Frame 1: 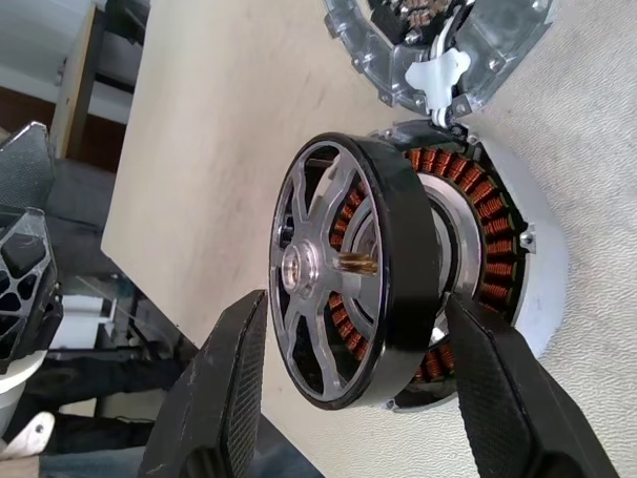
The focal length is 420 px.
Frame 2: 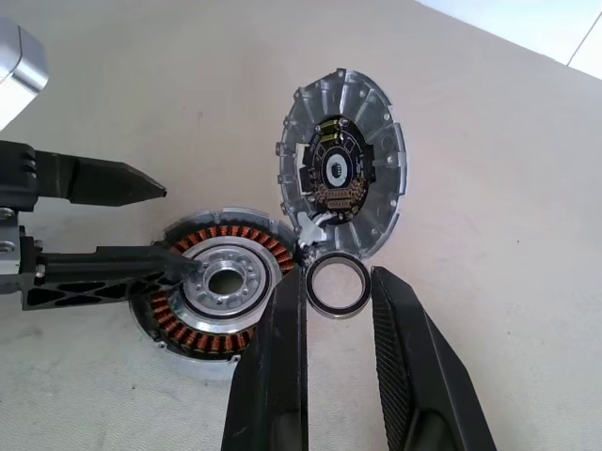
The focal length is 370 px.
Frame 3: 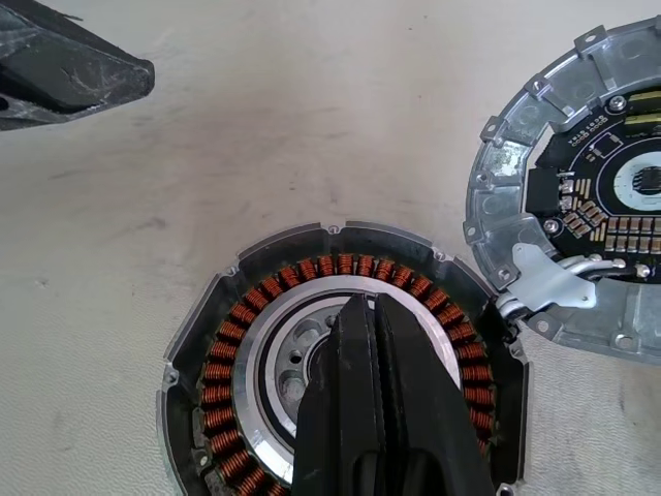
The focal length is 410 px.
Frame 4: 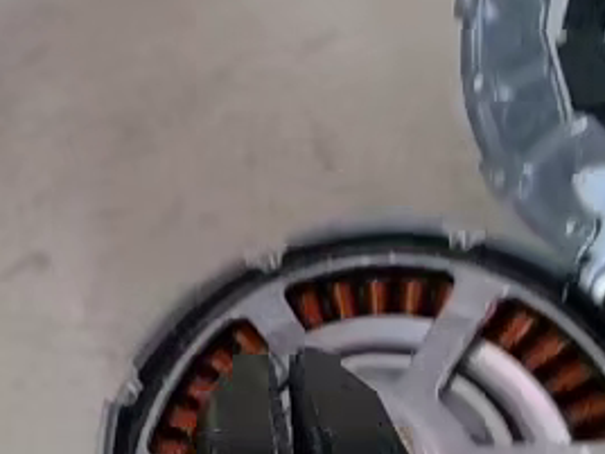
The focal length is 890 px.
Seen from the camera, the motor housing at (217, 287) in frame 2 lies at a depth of 19 cm.
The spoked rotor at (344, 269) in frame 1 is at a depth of 11 cm.
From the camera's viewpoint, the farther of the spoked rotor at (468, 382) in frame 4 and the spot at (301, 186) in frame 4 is the spot at (301, 186) in frame 4.
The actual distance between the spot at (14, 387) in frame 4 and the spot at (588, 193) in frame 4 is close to 12 cm.
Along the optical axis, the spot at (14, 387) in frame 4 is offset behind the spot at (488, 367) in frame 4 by 5 cm.
